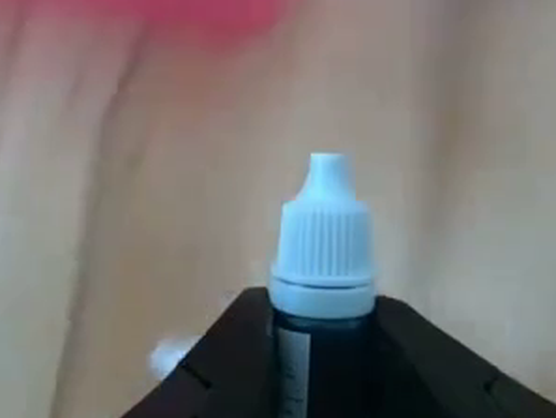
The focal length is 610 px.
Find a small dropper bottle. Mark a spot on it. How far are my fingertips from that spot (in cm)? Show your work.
Where the fingertips would meet: at (327, 319), depth ≈ 11.0 cm
Small dropper bottle: at (322, 272), depth ≈ 9.2 cm
Ahead = object depth - fingertip depth = 9.2 - 11.0 = -1.8 cm
Right of the fingertips ≈ -0.2 cm
Down from the fingertips ≈ -1.0 cm
Total distance = √(ahead² + right² + down²) = √((-1.8)² + (-0.2)² + (-1.0)²) = 2.1 cm
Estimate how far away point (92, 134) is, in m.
0.188
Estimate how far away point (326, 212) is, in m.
0.093
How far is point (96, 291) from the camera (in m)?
0.182
